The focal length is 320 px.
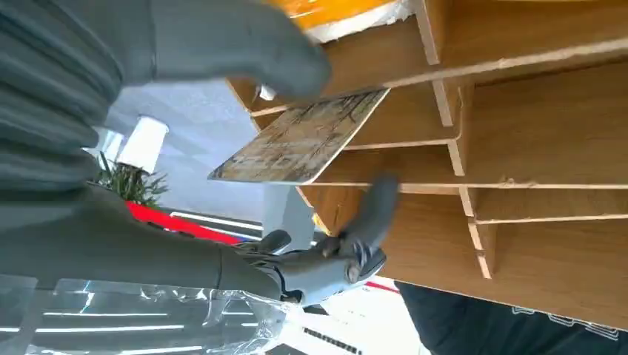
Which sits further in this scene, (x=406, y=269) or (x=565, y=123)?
(x=406, y=269)

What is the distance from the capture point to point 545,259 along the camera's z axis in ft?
0.552

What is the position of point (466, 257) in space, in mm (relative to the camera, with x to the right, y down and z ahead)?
(91, 47, 191)

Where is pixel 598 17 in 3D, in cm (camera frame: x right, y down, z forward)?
(7.5, -4.3, 8.5)

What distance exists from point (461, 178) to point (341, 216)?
11.4 cm

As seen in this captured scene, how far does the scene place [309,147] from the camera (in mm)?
108

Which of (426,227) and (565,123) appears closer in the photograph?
(565,123)

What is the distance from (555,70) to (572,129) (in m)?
0.028

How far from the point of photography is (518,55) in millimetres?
93

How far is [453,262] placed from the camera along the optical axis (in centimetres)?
19.4

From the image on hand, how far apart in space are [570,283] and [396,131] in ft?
0.394

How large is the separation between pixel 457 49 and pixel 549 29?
0.98 inches

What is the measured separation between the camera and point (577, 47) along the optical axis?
8.5 cm

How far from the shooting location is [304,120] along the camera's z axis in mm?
133

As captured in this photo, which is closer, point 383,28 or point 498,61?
point 498,61

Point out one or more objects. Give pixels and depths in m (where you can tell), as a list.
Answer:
- patterned card (300, 141): 0.115 m
- box dividers (459, 141)

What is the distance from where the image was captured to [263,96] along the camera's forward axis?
0.523 feet

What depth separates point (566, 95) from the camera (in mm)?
124
